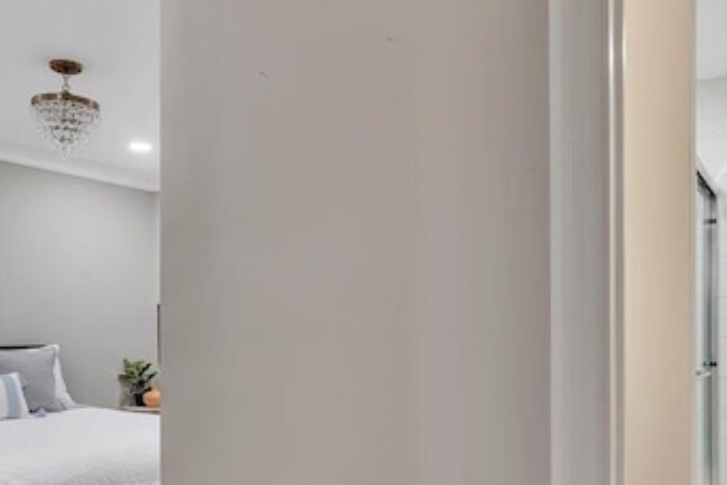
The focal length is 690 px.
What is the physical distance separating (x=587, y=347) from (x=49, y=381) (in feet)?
14.0

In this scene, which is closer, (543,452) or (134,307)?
(543,452)

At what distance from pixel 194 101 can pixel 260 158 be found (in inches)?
9.8

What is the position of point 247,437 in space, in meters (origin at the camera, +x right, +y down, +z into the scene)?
(-0.25, 0.43, 1.47)

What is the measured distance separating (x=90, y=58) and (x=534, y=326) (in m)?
2.95

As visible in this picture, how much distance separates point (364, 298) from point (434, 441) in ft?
1.00

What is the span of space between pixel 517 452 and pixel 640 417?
1311 millimetres

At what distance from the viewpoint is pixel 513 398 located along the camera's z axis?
1.18 meters

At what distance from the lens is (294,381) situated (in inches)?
56.0

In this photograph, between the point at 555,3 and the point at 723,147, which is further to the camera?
the point at 723,147

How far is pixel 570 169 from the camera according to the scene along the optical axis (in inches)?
45.8

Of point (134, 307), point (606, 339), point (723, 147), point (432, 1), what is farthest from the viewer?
point (134, 307)

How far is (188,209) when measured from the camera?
1620 mm

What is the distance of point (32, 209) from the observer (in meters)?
5.08

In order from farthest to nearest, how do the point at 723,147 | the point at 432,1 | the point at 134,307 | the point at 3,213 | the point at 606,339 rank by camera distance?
the point at 134,307, the point at 3,213, the point at 723,147, the point at 432,1, the point at 606,339

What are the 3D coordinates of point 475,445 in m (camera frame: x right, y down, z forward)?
(0.20, 0.36, 1.20)

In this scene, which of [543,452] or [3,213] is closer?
[543,452]

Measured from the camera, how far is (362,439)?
1319mm

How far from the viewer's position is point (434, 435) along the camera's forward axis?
1.24 metres

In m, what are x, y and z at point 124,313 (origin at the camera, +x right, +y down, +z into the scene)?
(-1.99, 0.60, 5.69)

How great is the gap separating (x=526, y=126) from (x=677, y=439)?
148cm

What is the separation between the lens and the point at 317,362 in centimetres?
139

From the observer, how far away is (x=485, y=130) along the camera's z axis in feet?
4.13
